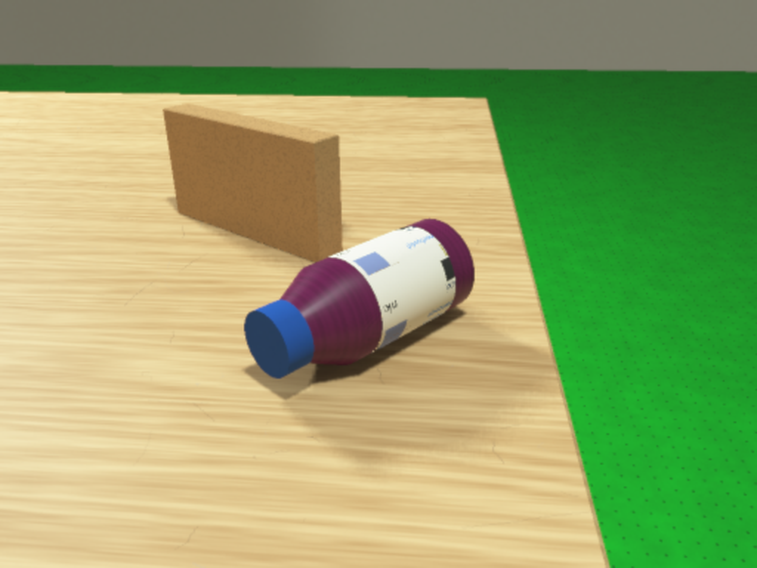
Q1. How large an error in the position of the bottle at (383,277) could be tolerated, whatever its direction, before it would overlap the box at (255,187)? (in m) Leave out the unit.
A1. 0.057

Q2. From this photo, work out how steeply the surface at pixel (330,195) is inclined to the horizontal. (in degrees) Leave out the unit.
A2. 90

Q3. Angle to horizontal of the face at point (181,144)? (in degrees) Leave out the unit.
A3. 90

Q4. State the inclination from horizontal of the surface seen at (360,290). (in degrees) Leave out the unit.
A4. 45

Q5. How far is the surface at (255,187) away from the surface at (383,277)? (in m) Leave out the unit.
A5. 0.154

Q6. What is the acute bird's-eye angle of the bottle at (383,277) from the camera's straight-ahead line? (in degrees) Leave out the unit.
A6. 45

